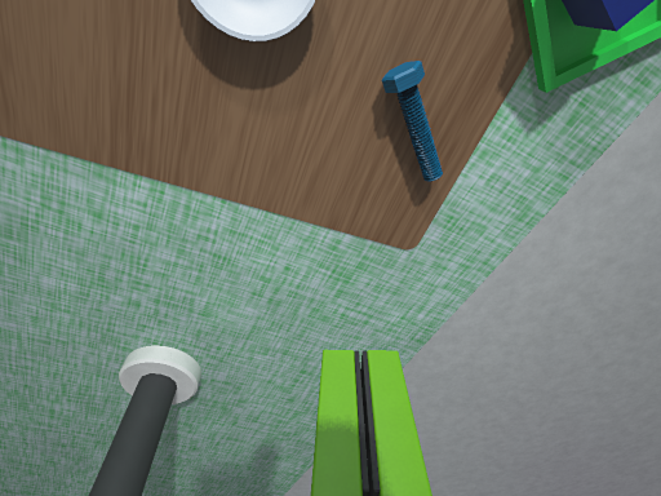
Input: Which is nearer to the fingertips of the gripper, the spot at pixel (274, 284) or the bolt?
Output: the bolt
Input: Determine whether the spot at pixel (164, 218) is within 20 cm of the end-effector fingertips.
Output: no
Input: State the distance between the gripper fingertips and the spot at pixel (316, 371).
Output: 36.7 cm
